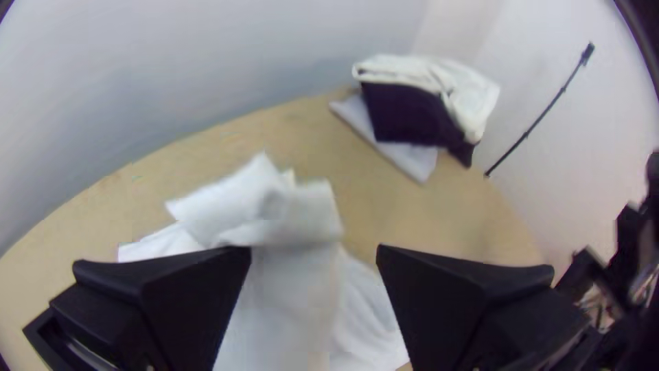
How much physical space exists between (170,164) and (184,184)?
0.146ft

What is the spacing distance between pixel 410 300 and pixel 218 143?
0.326m

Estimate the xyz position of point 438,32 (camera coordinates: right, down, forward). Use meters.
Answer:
(0.498, -0.625, 0.690)

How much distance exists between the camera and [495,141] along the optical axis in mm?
926

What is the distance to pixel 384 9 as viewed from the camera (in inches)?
19.03

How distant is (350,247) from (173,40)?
1.354 ft

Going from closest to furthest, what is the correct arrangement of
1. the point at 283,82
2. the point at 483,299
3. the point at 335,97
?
the point at 483,299, the point at 335,97, the point at 283,82

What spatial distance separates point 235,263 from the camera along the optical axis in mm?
89

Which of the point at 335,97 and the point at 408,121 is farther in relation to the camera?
the point at 335,97

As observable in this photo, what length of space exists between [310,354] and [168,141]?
458mm

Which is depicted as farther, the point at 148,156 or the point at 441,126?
the point at 441,126

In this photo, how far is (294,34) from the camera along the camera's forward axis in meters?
0.418

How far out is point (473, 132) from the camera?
0.348 meters

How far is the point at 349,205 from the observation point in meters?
0.314

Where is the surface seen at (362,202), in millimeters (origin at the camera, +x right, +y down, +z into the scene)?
(67, 17, 321)

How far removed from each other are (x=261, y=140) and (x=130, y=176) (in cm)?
20.9

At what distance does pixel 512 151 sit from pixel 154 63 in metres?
1.355

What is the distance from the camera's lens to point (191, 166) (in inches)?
11.65

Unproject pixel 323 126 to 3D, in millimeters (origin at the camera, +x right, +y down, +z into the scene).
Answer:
(18, -109, 393)

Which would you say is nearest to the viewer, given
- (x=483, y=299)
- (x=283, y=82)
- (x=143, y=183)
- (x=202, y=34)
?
(x=483, y=299)

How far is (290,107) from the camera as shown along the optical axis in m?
0.405

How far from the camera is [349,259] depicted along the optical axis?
0.271m

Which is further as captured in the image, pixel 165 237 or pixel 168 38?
pixel 168 38
